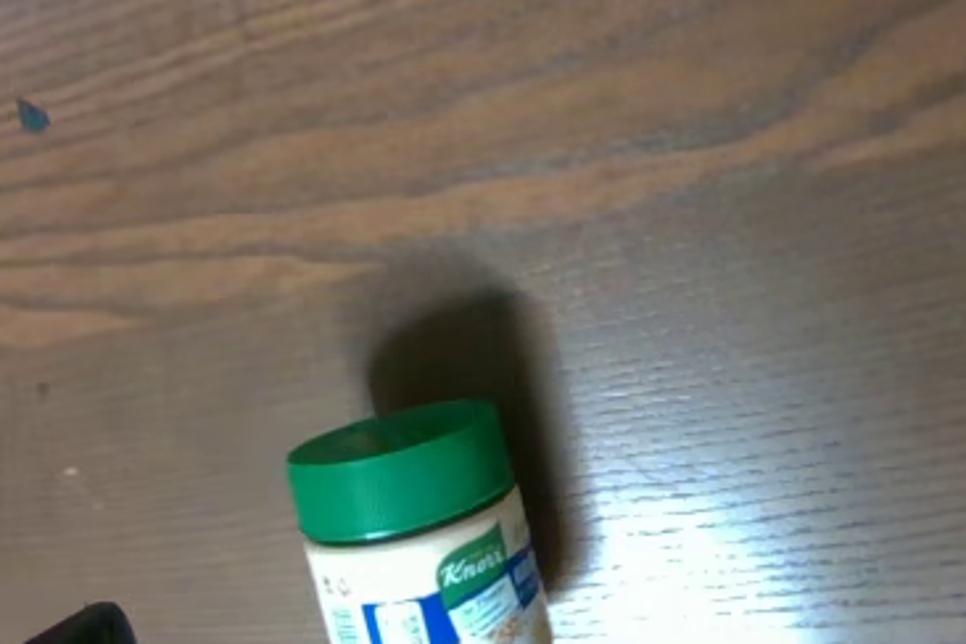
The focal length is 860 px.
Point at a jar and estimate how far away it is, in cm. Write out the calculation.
Pixel: (407, 500)
Opposite edges: (320, 597), (529, 541)
Size in pixels = sqrt((529 - 320)^2 + (597 - 541)^2) = 216 px
True size: about 6.1 cm
Distance from the camera = focal length * true size / size in pixels = 860 * 6.1 / 216 = 24.3 cm
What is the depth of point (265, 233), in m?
0.296
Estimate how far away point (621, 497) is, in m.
0.279
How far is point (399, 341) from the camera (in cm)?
29.0
